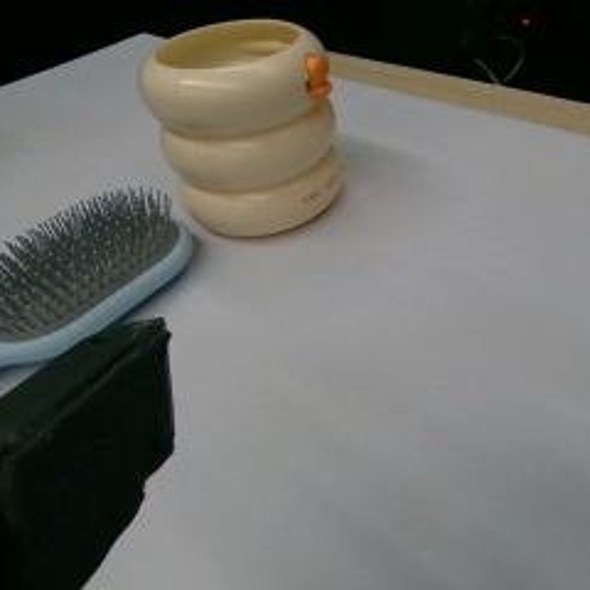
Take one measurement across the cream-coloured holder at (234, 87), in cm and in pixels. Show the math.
Actual size ≈ 9.6 cm
Opposite edges: (161, 142), (333, 114)
Size in pixels = √((333 - 161)² + (142 - 114)²) = 174 px
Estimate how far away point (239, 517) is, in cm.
19.6
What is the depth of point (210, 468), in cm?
21.2
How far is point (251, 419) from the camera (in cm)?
22.8
